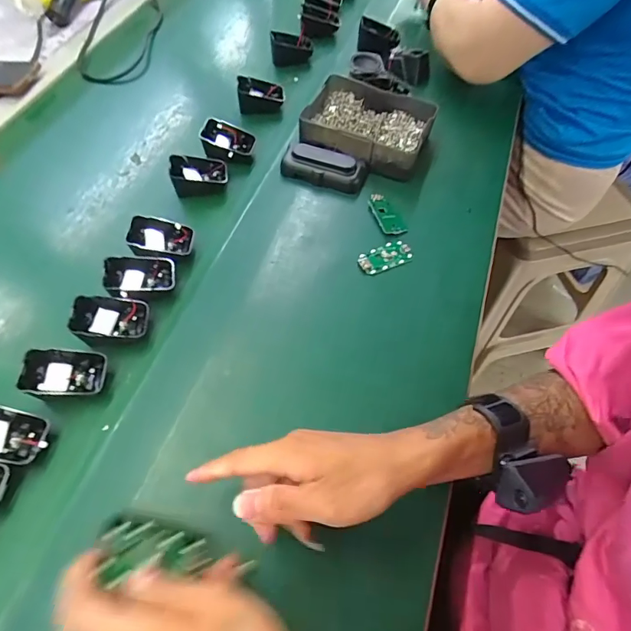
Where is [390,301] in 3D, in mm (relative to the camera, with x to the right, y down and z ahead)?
(83, -16, 487)

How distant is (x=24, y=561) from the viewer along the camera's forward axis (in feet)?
1.162

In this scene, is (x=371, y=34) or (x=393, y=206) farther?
(x=371, y=34)

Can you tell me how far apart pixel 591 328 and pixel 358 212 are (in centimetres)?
28.5

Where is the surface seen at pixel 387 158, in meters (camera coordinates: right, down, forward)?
(0.092, -0.201, 0.566)

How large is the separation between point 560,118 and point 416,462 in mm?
655

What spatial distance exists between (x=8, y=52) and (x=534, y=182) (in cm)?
96.9

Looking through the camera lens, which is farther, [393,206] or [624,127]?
[624,127]

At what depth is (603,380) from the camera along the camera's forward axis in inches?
13.68

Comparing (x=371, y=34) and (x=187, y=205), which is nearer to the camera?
(x=187, y=205)

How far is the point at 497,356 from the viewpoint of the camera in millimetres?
1128

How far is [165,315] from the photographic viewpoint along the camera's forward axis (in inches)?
18.43

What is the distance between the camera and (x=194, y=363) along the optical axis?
435mm

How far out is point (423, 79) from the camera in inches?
28.21

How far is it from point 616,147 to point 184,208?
69.2 cm

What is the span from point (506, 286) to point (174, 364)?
70.9 cm

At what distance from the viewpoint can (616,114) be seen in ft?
2.255

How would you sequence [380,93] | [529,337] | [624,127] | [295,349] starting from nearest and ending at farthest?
[295,349] < [380,93] < [624,127] < [529,337]

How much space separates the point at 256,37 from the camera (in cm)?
75.2

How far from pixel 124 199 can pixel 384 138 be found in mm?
354

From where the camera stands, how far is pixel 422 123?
61.4 cm

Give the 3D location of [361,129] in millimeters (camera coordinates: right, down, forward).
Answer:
(65, -261, 618)

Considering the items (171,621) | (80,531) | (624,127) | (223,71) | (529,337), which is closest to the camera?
(171,621)
